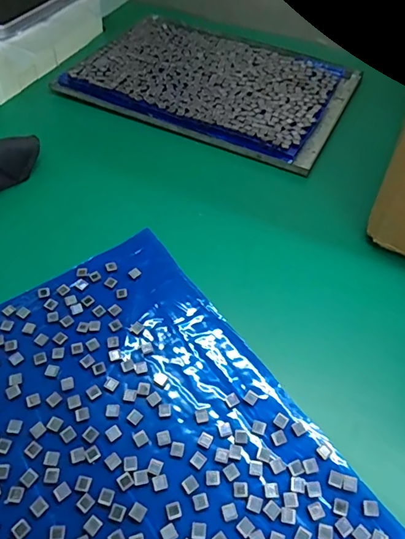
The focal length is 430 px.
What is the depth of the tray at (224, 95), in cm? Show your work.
Opposite edges: (51, 88), (360, 72)
Real size ≈ 29.4 cm
Size in pixels = √((360 − 51)² + (88 − 72)²) = 309 px
Depth = focal length × real size / size in pixels = 430 × 29.4 / 309 = 40.9 cm
